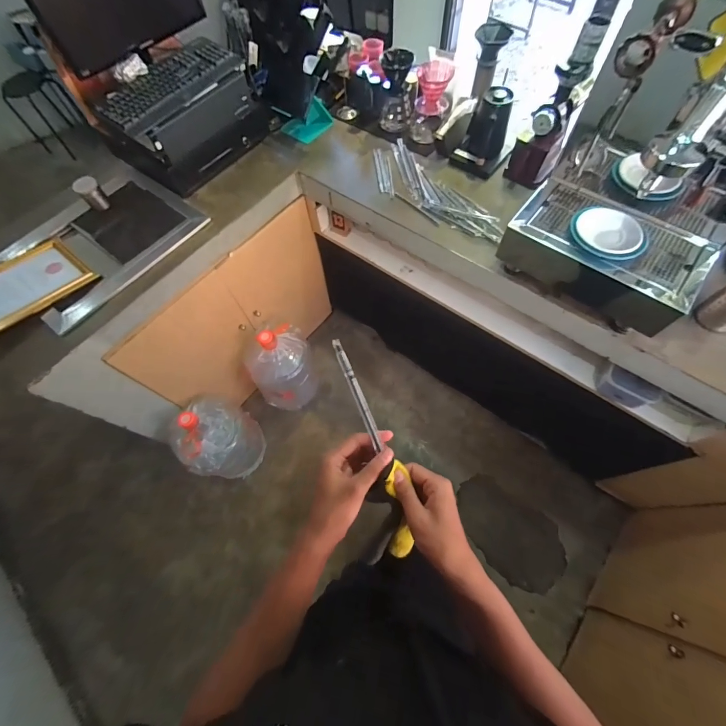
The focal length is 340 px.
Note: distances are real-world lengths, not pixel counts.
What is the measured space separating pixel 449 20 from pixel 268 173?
1416 mm

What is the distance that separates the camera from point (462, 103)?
109.7cm

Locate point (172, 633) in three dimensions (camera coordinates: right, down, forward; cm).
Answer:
(-80.2, 113.8, 144.0)

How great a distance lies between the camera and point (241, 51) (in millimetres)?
1346

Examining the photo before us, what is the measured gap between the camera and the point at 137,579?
4.944ft

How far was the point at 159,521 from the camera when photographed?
1.576 metres

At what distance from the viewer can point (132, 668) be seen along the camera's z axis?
54.52 inches

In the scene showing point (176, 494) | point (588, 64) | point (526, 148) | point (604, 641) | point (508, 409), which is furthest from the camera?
point (508, 409)

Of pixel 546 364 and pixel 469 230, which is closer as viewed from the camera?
pixel 469 230

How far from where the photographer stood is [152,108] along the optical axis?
1009mm

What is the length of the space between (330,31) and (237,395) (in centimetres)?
151.5

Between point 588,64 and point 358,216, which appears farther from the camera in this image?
point 358,216

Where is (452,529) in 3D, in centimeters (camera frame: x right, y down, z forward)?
(10.5, 19.6, 40.2)

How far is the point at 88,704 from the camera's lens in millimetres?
1329

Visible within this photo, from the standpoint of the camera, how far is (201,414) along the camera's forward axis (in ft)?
4.119

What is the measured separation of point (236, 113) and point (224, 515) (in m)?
1.615

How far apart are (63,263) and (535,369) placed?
75.84 inches

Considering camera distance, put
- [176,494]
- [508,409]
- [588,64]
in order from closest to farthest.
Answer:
[588,64] → [176,494] → [508,409]

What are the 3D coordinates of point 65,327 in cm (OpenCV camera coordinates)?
(-82.8, -9.7, 95.1)

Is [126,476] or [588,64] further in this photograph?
[126,476]

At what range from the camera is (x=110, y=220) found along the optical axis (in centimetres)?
115.1

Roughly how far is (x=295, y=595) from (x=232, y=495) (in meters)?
1.367

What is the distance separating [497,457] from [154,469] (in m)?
1.660
